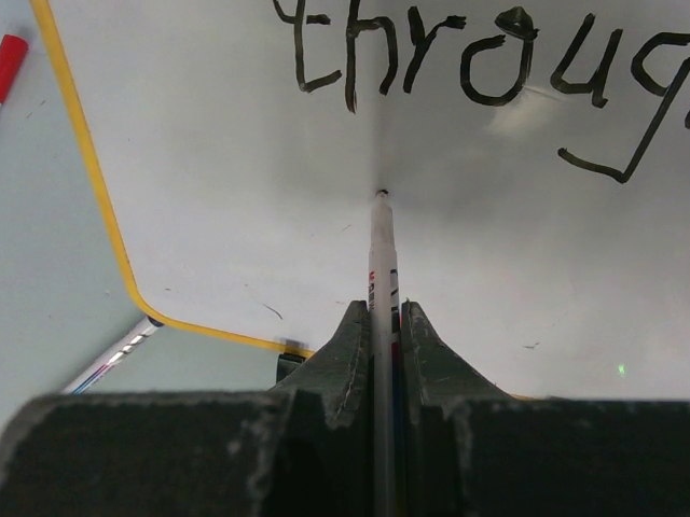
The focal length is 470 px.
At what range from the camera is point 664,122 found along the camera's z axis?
0.452 feet

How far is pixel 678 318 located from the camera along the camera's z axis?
0.624 feet

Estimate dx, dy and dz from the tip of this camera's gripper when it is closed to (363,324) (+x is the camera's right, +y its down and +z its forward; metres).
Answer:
(-0.009, -0.001, -0.029)

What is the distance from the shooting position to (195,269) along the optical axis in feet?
0.760

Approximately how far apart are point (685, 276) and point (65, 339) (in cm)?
33.3

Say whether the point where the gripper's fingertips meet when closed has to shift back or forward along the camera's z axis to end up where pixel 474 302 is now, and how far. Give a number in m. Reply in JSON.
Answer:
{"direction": "forward", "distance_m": 0.060}

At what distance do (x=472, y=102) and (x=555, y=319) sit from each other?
0.113 m

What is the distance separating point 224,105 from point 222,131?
1.1 cm

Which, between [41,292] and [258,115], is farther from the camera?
[41,292]

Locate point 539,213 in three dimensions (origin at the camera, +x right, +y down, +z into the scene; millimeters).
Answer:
(74, -17, 170)

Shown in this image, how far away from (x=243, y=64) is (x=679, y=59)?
135mm

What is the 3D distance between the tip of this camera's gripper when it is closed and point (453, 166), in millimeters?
59

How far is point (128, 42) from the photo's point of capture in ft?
0.526

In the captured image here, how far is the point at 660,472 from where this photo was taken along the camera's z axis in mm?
30

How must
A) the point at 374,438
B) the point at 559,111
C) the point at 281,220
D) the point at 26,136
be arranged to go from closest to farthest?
the point at 374,438, the point at 559,111, the point at 281,220, the point at 26,136

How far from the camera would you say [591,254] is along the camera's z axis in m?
0.178

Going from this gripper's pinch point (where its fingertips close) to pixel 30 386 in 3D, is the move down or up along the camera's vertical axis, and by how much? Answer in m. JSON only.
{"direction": "down", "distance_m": 0.059}

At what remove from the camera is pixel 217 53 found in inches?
6.16

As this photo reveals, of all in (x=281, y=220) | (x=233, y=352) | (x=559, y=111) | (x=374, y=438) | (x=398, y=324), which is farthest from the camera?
(x=233, y=352)

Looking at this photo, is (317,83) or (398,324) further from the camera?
(317,83)

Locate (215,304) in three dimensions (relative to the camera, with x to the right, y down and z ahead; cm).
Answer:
(-6.7, 2.4, 24.8)

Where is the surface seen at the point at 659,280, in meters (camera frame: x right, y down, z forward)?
(0.130, 0.009, 0.179)

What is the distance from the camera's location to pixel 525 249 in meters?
0.183

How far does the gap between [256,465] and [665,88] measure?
0.517 ft

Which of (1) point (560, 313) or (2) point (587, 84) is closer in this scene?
(2) point (587, 84)

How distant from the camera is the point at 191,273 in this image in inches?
9.22

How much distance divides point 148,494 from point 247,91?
0.496ft
